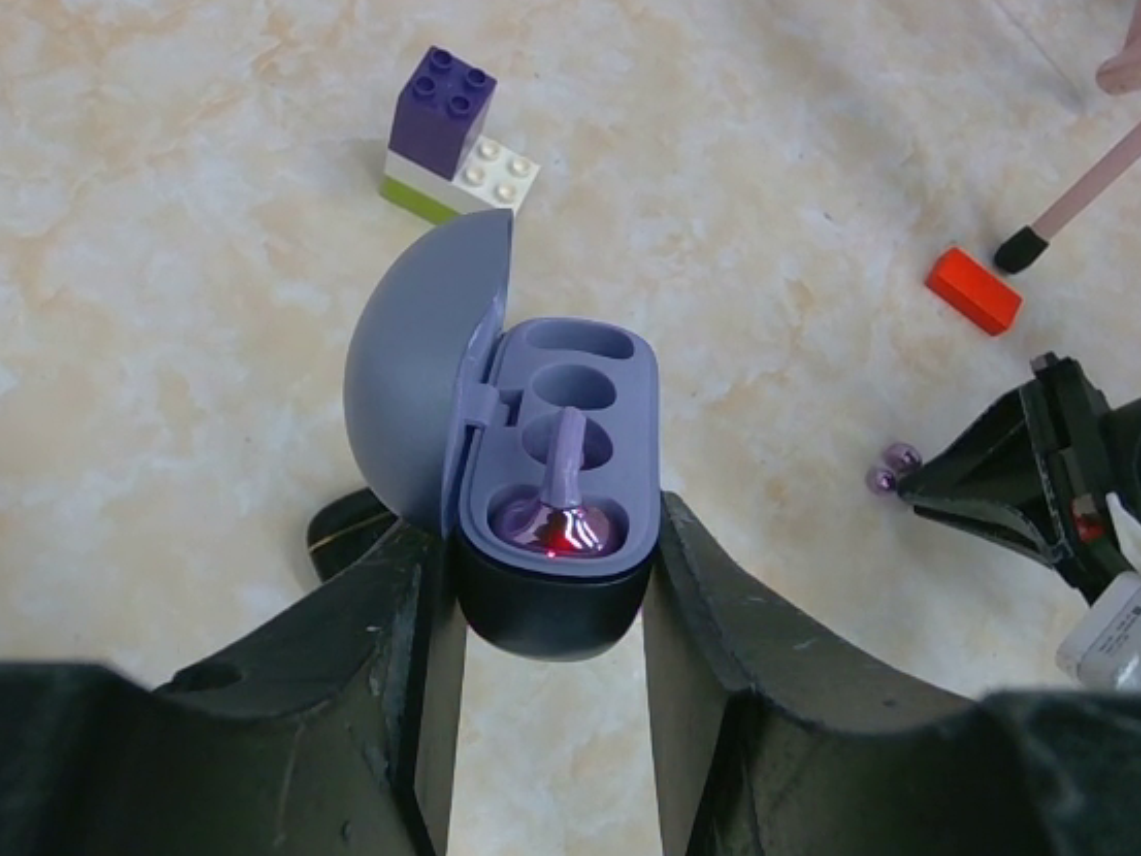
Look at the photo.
shallower of the purple charging case located at (x=461, y=388) and the small red block located at (x=958, y=279):
the purple charging case
the purple charging case located at (x=461, y=388) width, estimated:
5.7 centimeters
camera range to the shiny purple earbud located at (x=545, y=520):
11.5 centimeters
the purple charging case located at (x=461, y=388) distance from the small red block located at (x=958, y=279):
45.4 centimeters
